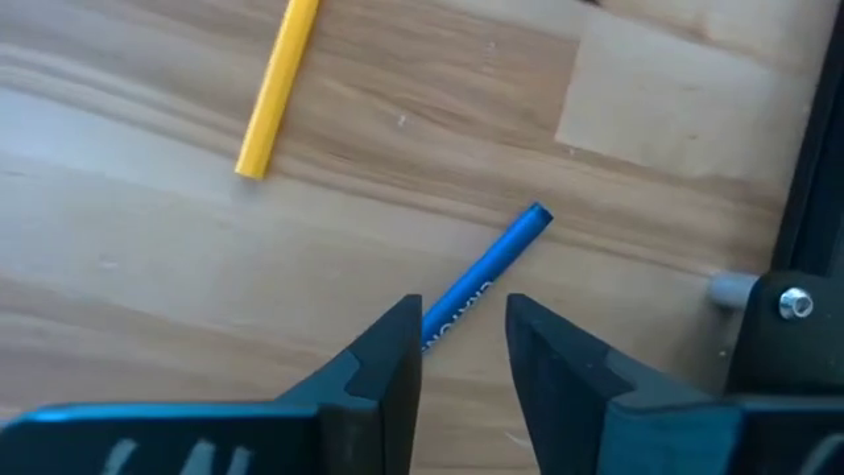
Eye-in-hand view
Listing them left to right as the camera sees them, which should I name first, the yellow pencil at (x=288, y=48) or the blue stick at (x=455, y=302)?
The yellow pencil.

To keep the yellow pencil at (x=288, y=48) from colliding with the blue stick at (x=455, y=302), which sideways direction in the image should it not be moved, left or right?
Right.

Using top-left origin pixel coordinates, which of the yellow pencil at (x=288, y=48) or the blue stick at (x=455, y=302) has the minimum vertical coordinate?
The yellow pencil.

